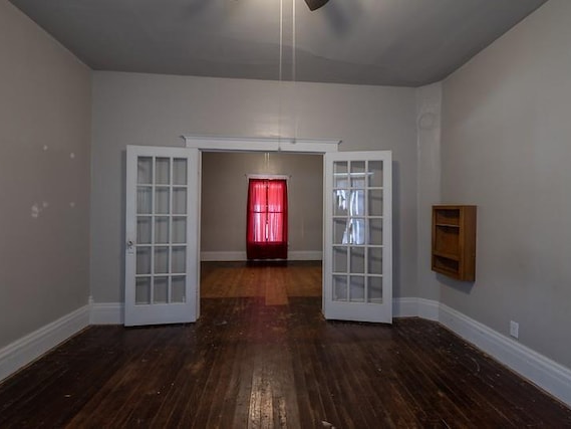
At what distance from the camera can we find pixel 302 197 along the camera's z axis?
787 centimetres

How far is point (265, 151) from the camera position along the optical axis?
353cm

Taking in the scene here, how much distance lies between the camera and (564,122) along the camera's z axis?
1.99 metres

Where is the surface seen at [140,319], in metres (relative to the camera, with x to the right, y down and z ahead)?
(-1.55, 1.14, 3.26)

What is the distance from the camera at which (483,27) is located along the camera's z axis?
2.40 m

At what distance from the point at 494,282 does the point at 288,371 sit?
1966mm

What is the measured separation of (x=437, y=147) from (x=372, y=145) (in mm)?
732

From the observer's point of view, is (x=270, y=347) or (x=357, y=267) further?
(x=357, y=267)

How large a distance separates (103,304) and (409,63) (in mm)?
4146

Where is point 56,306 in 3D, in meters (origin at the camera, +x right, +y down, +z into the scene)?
(-2.13, 0.86, 2.86)

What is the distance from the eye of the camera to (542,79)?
2155mm

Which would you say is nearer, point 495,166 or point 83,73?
point 495,166

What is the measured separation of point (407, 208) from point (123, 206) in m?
3.27

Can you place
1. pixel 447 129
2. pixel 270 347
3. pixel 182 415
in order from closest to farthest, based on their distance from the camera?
pixel 182 415 → pixel 270 347 → pixel 447 129

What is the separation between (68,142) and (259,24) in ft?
7.06

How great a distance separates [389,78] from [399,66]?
0.27 m

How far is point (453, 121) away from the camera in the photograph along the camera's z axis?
319 centimetres

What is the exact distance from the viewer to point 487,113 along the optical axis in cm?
271

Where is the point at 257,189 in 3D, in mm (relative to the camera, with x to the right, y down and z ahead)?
(-710, -642, 7685)

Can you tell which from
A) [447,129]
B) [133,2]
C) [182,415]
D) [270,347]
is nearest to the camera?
[182,415]

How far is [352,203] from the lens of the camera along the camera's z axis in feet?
11.5

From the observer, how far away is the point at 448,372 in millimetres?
2314

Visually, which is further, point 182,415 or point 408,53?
point 408,53
